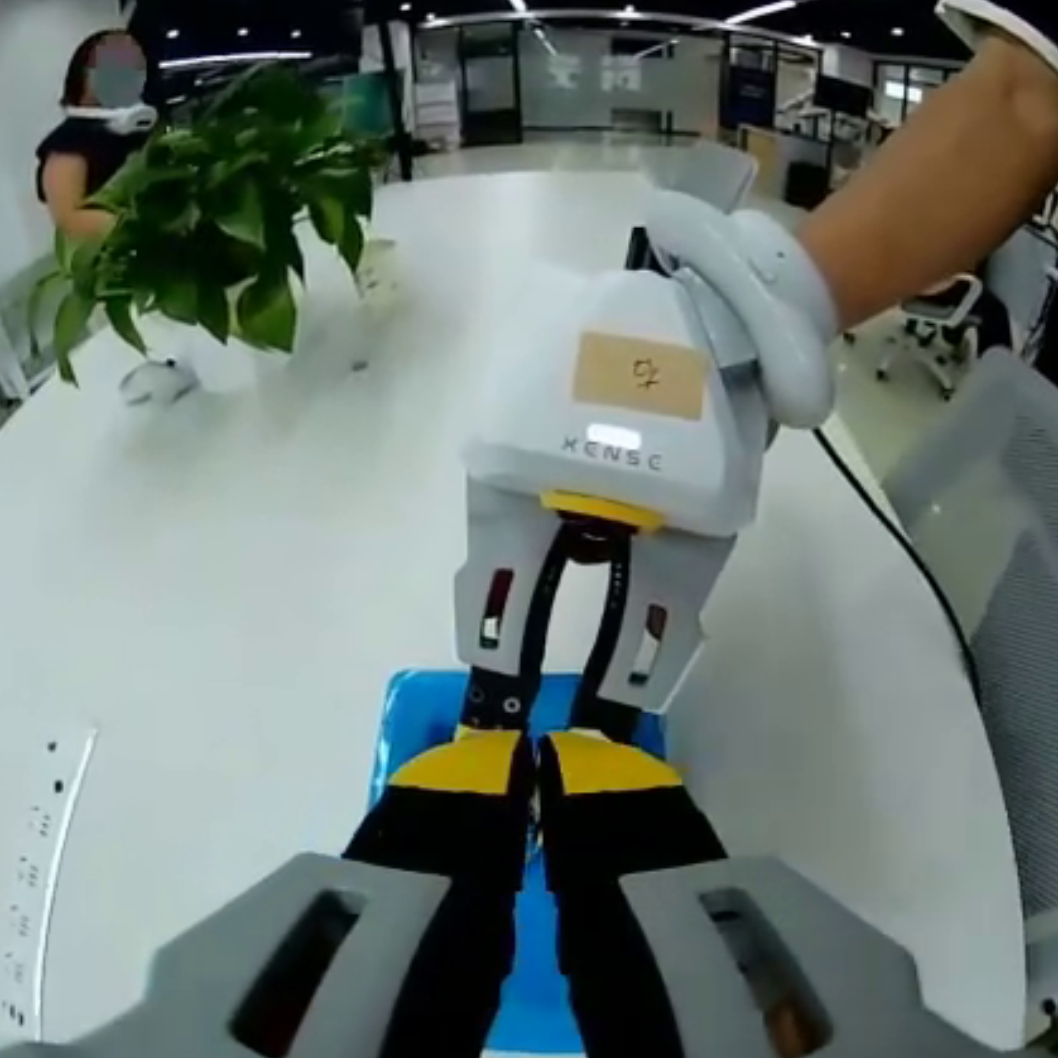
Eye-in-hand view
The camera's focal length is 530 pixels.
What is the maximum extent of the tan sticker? 0.027 m.
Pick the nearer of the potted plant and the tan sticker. The tan sticker.
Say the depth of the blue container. 0.242 m.
